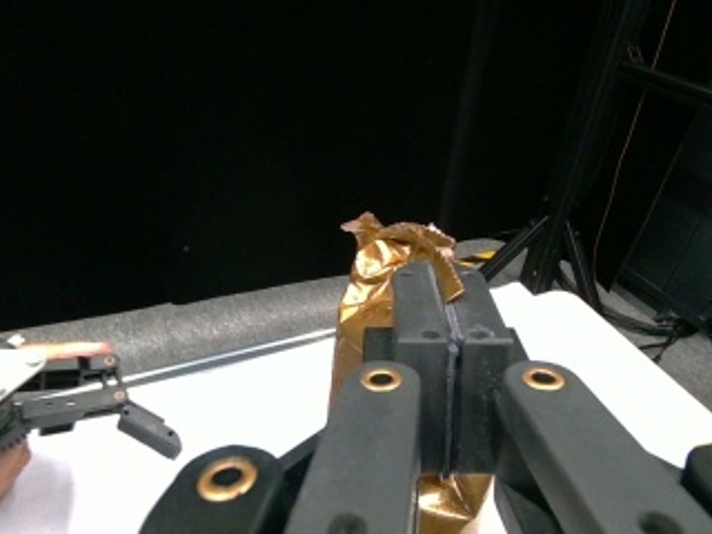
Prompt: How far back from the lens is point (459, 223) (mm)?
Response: ~1481 mm.

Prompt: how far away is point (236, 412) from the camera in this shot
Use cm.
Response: ~37.6 cm.

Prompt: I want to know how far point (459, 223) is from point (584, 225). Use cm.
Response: ~37.5 cm.

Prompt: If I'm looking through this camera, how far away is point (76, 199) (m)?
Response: ~1.011 m.

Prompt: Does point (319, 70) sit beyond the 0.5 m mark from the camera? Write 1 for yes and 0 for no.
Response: 1

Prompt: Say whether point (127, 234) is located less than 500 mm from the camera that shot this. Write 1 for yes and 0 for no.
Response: 0

